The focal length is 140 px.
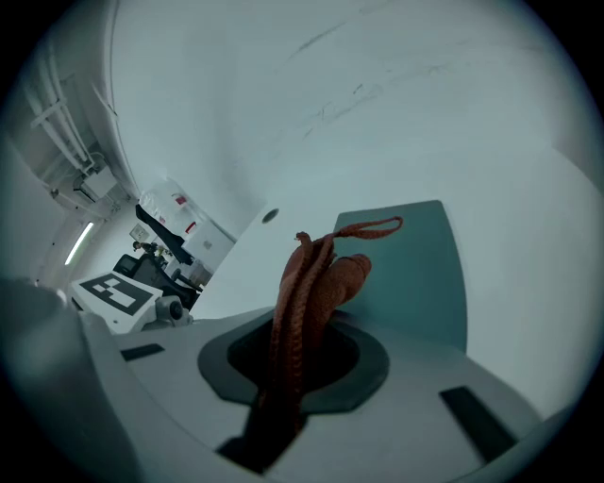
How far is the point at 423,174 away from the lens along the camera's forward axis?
196 millimetres

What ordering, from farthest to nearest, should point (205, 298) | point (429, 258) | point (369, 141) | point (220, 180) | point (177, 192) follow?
point (177, 192) → point (220, 180) → point (205, 298) → point (369, 141) → point (429, 258)

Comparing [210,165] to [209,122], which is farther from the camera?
[210,165]

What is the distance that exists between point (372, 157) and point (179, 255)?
246.2 centimetres

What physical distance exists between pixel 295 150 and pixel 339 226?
27.1cm

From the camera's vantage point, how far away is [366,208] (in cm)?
23.0

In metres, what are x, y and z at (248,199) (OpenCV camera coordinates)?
(-0.240, -0.176, 0.617)

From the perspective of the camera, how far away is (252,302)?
0.788ft

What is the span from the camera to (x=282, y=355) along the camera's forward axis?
0.210ft

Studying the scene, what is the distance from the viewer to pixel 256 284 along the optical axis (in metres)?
0.27

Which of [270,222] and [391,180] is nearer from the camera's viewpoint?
[391,180]

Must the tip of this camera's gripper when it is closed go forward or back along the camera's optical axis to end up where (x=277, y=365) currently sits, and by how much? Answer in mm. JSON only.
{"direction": "back", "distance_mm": 43}

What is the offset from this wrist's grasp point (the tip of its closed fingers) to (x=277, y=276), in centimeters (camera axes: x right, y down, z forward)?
(-3.5, 1.6, 14.1)

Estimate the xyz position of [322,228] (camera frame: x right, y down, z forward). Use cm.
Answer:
(3.9, -1.7, 26.5)

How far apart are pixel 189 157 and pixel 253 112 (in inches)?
19.13

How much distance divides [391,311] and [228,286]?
0.33 meters

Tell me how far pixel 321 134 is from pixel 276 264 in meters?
0.31

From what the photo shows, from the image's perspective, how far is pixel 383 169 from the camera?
272 mm

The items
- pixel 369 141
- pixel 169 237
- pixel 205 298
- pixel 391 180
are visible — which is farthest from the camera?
pixel 169 237

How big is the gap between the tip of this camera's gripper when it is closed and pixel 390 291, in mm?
91

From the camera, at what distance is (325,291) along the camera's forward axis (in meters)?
0.08

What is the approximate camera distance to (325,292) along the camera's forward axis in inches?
3.02

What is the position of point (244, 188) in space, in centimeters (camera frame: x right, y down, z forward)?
(-23.8, -21.1, 56.2)

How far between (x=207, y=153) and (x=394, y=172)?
2.161 ft

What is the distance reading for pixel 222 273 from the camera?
375 millimetres

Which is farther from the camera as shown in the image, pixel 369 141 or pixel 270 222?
pixel 270 222

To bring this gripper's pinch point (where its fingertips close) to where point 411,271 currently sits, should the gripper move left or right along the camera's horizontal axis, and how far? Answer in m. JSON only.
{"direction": "right", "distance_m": 0.113}
